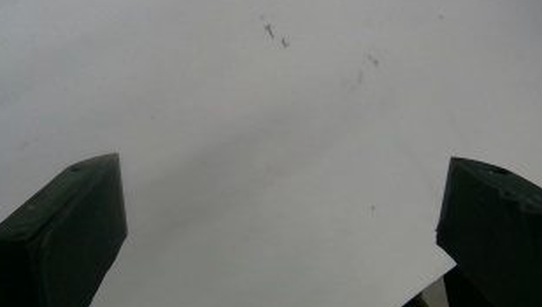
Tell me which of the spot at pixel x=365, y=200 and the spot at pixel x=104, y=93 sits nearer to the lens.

The spot at pixel x=104, y=93.

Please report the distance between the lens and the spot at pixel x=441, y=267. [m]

0.219 m.

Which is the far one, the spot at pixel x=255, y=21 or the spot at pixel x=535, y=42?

The spot at pixel x=535, y=42.

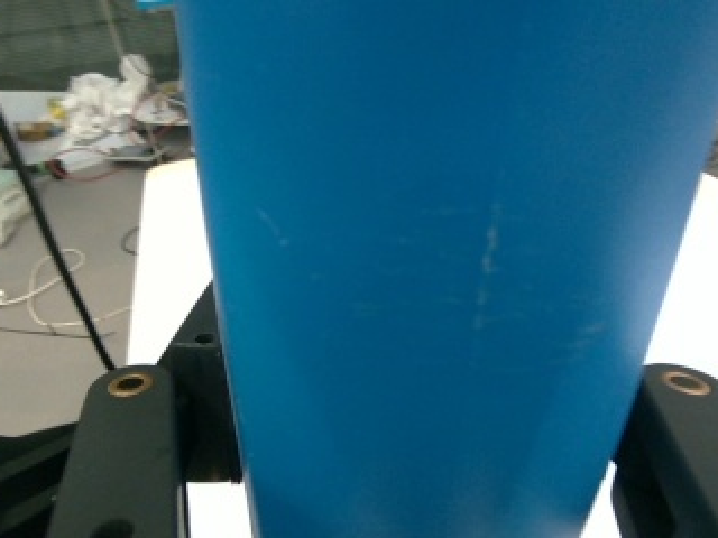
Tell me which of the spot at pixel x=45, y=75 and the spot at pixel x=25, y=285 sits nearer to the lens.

The spot at pixel x=25, y=285.

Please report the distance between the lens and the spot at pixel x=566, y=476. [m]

0.063 m.

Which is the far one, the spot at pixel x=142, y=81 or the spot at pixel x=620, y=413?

The spot at pixel x=142, y=81.

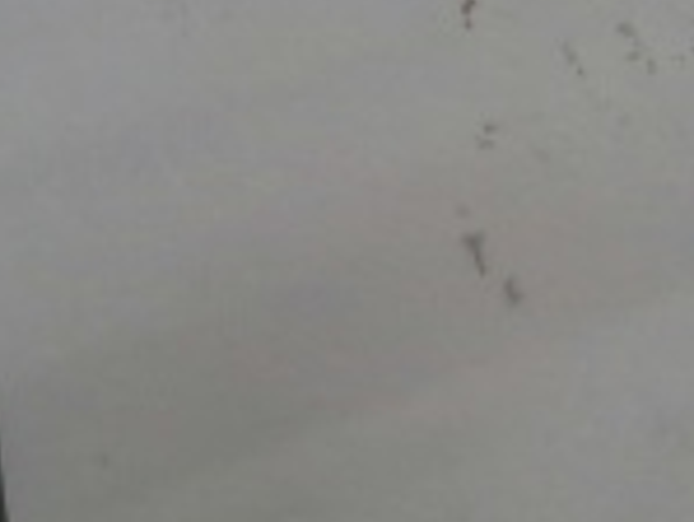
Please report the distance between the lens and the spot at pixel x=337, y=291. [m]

0.179 m.

